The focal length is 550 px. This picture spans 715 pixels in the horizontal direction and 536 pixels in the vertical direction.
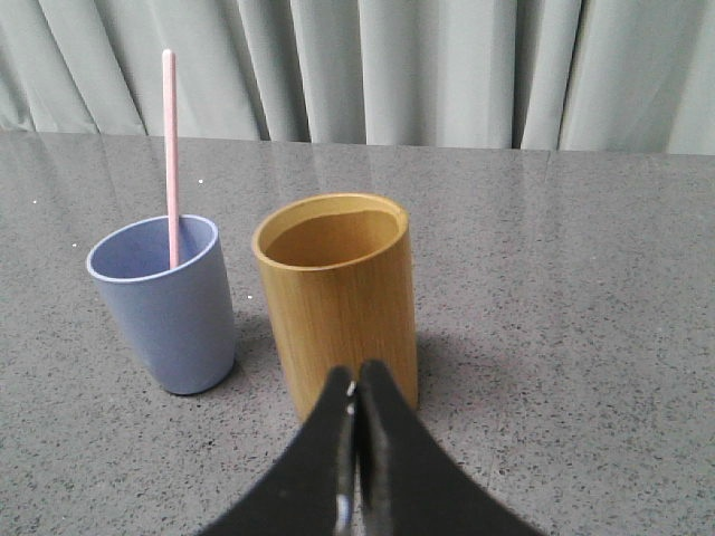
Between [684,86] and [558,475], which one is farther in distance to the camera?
[684,86]

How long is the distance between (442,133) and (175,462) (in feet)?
1.722

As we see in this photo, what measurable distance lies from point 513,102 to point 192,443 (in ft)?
1.728

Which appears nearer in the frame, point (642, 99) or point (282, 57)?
point (642, 99)

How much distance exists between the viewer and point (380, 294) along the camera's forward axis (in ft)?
0.876

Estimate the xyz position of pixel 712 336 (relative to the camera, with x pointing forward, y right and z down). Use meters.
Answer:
(0.368, 0.238, 0.054)

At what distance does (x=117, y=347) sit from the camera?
1.393 feet

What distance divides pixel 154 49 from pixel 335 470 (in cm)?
81.8

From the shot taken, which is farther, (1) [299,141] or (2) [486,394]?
(1) [299,141]

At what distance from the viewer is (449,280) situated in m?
0.453

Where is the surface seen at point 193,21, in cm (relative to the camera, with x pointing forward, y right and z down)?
(71.9, -20.8, -30.2)

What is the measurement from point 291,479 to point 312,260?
26.0 cm

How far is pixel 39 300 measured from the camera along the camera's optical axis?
49.4cm

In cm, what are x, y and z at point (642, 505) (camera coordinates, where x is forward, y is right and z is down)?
(27.6, 14.4, 12.4)

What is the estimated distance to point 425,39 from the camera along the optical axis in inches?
26.25

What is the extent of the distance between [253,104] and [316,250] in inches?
20.45

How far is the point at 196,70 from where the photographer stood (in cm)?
75.9

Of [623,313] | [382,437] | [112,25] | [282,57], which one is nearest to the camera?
[382,437]

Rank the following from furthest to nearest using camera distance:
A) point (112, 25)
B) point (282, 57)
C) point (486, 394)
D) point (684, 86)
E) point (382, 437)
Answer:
point (112, 25) > point (282, 57) > point (684, 86) > point (486, 394) > point (382, 437)

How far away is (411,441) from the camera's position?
8.2 cm

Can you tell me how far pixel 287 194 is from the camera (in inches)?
24.79

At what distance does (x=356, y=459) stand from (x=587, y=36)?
1.987 feet

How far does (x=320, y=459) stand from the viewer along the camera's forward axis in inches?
3.05
